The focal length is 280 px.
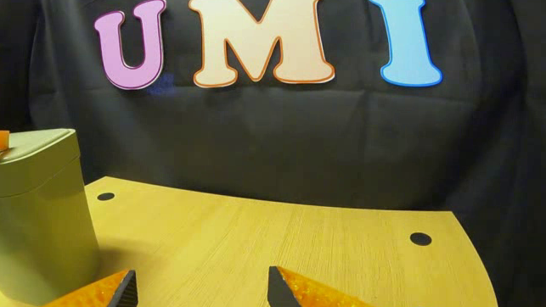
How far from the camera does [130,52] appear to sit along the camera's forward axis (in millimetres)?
701

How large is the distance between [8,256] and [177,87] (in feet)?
2.040

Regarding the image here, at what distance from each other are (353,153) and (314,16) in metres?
0.386

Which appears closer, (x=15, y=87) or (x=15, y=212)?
(x=15, y=212)

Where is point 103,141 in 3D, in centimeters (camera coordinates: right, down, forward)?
(-55.5, -5.6, 80.4)

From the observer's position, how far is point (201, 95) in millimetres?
705

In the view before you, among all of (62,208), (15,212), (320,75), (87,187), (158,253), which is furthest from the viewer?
(87,187)

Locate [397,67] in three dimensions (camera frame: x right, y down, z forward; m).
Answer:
(0.313, -0.231, 0.600)

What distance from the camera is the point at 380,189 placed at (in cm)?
69.3

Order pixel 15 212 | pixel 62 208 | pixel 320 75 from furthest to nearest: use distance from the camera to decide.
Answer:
1. pixel 320 75
2. pixel 62 208
3. pixel 15 212

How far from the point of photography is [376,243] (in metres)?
0.547

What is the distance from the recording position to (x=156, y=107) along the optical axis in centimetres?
73.6

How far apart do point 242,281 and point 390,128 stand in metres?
0.505

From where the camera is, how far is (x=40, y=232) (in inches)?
9.04

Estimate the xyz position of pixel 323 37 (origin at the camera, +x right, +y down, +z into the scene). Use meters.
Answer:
(0.136, -0.311, 0.616)

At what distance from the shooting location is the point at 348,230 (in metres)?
0.604

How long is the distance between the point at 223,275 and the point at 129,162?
0.569 meters

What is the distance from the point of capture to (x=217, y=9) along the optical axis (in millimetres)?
638

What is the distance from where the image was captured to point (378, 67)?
61.0cm

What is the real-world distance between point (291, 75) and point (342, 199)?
1.228 ft

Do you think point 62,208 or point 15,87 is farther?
point 15,87

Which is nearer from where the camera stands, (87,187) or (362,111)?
(362,111)

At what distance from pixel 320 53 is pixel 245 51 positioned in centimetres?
18.3
